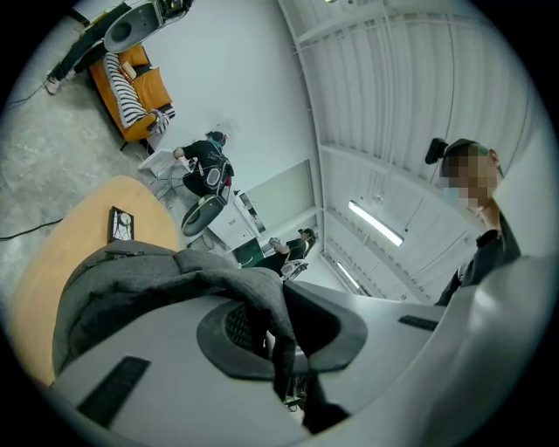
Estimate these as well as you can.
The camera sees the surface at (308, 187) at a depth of 3.25 m.
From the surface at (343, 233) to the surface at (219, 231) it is 3.20 m.
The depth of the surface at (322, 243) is 4.91 m.
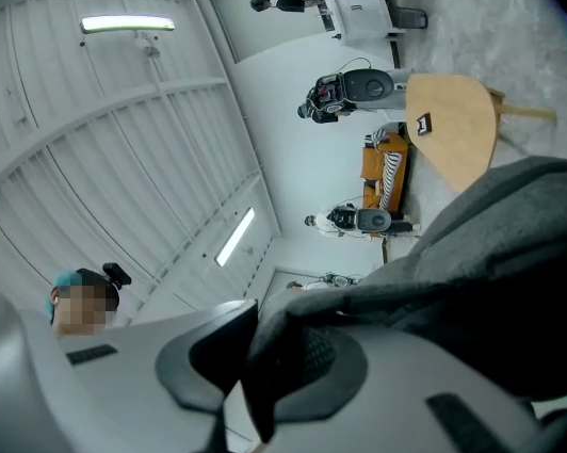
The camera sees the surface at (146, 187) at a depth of 1.31 m.
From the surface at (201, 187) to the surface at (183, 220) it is 0.54 m.
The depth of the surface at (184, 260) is 1.72 m.
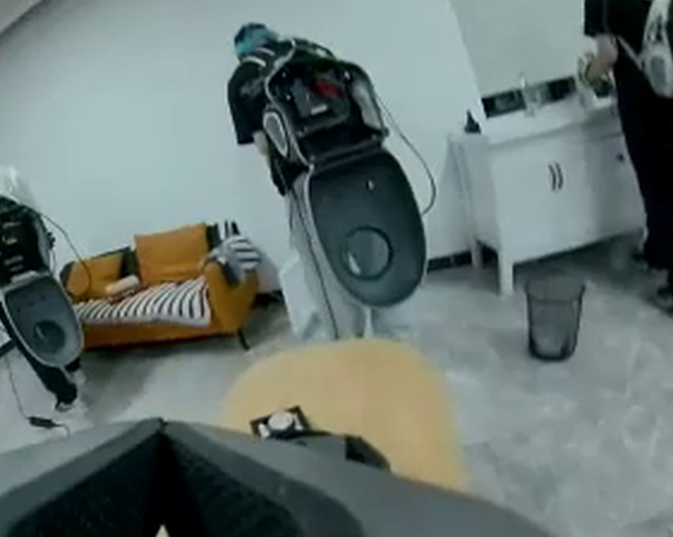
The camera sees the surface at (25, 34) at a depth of 1.64 m.
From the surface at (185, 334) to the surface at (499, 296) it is 1.61 m.
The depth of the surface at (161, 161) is 2.04 m.
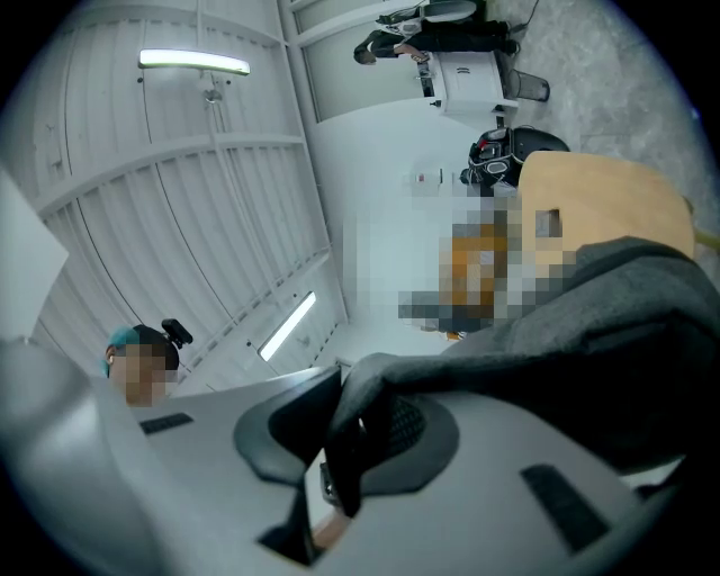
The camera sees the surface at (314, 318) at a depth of 3.12 m.
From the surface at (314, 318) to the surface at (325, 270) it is 0.95 m.
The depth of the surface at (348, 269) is 3.18 m.
